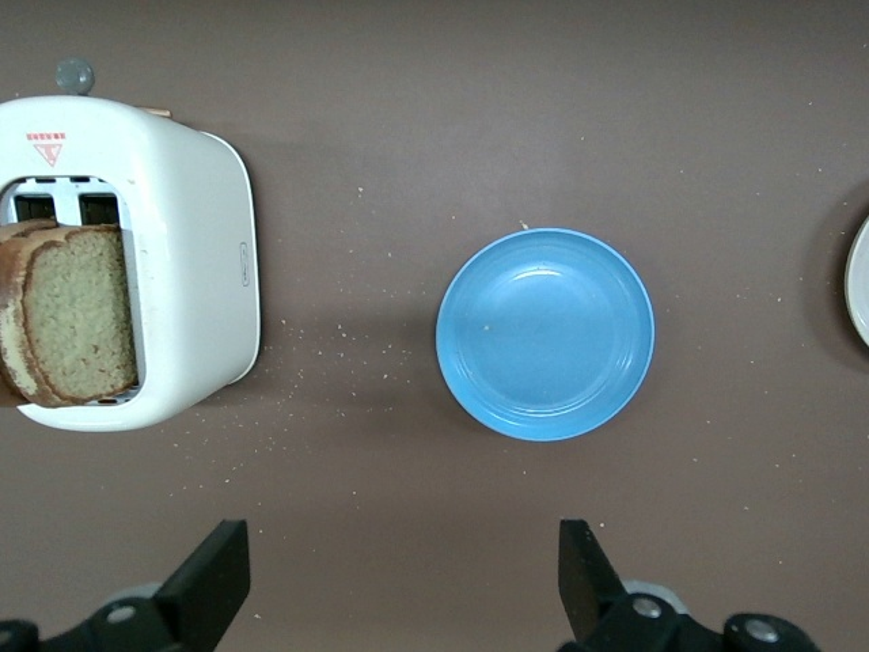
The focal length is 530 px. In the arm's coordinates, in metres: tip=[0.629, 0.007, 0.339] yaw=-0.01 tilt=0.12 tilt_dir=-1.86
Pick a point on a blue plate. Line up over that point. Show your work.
Blue plate: pixel (547, 322)
Spot straight below the gripper: (439, 329)
Gap right in the image ≈ 0.102 m
Gap up in the image ≈ 0.001 m
Image right, in the arm's axes = (cos(yaw), sin(yaw)) = (cos(-0.01), sin(-0.01)) = (1.000, -0.010)
Image up, in the arm's axes = (-sin(yaw), cos(yaw)) = (0.010, 1.000)
Move = gap right * image right + gap up * image up = 0.102 * (1.000, -0.010) + 0.001 * (0.010, 1.000) = (0.102, 0.000) m
Target = tip + move = (0.629, 0.007) + (0.102, 0.000) = (0.731, 0.007) m
Length of the move = sqrt(0.102^2 + 0.000^2) = 0.102 m
Lined up before moving (within 0.02 m)? 0.102 >= 0.02, so no
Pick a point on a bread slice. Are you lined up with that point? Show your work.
Bread slice: pixel (68, 353)
Spot straight below the gripper: (439, 329)
Gap right in the image ≈ -0.209 m
Gap up in the image ≈ 0.025 m (measured parallel to the ground, though from here the point appears below the landing spot)
Image right, in the arm's axes = (cos(yaw), sin(yaw)) = (cos(-0.01), sin(-0.01)) = (1.000, -0.010)
Image up, in the arm's axes = (-sin(yaw), cos(yaw)) = (0.010, 1.000)
Move = gap right * image right + gap up * image up = -0.209 * (1.000, -0.010) + 0.025 * (0.010, 1.000) = (-0.209, 0.027) m
Target = tip + move = (0.629, 0.007) + (-0.209, 0.027) = (0.420, 0.034) m
Length of the move = sqrt((-0.209)^2 + 0.027^2) = 0.211 m
Lined up (within 0.02 m)? 0.211 >= 0.02, so no
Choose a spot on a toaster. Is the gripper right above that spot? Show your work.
Toaster: pixel (86, 159)
Spot straight below the gripper: (439, 329)
Gap right in the image ≈ -0.213 m
Gap up in the image ≈ 0.139 m
Image right, in the arm's axes = (cos(yaw), sin(yaw)) = (cos(-0.01), sin(-0.01)) = (1.000, -0.010)
Image up, in the arm's axes = (-sin(yaw), cos(yaw)) = (0.010, 1.000)
Move = gap right * image right + gap up * image up = -0.213 * (1.000, -0.010) + 0.139 * (0.010, 1.000) = (-0.212, 0.141) m
Target = tip + move = (0.629, 0.007) + (-0.212, 0.141) = (0.417, 0.148) m
Length of the move = sqrt((-0.212)^2 + 0.141^2) = 0.255 m
Lined up (within 0.02 m)? 0.255 >= 0.02, so no
